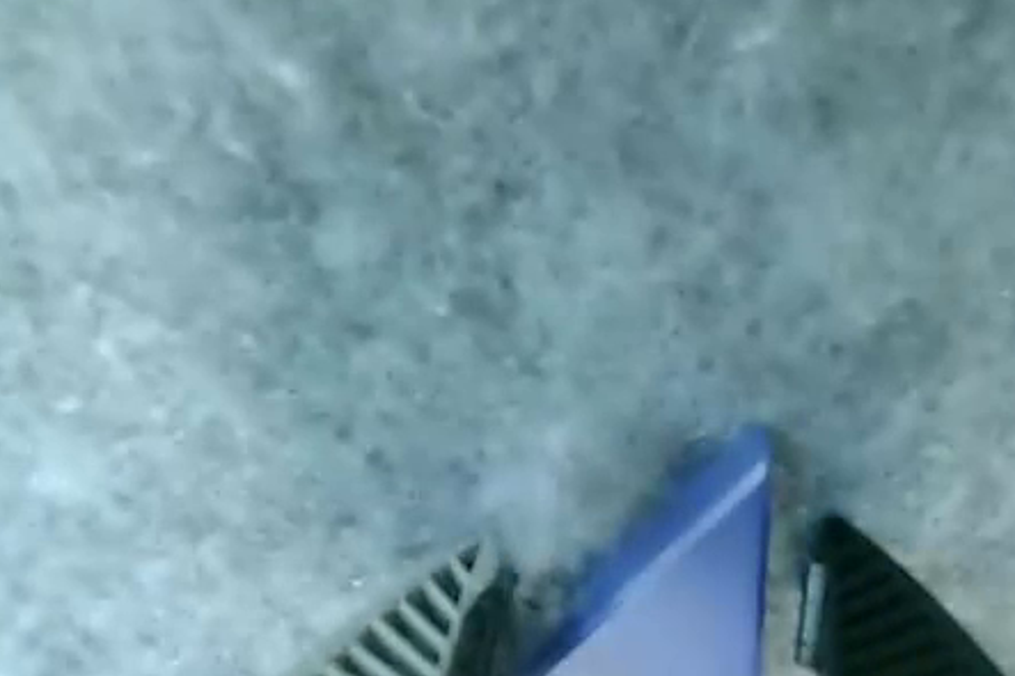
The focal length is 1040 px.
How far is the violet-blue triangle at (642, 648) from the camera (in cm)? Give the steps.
Actual span ≈ 2.3 cm
Edges: (547, 642), (764, 657)
Span in pixels = sqrt((764 - 547)^2 + (657 - 642)^2) = 218 px
Distance from the camera = focal length * actual span / span in pixels = 1040 * 2.3 / 218 = 11.0 cm
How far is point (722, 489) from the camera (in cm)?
10.1
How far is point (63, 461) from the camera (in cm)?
9.5
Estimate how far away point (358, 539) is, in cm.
10.3
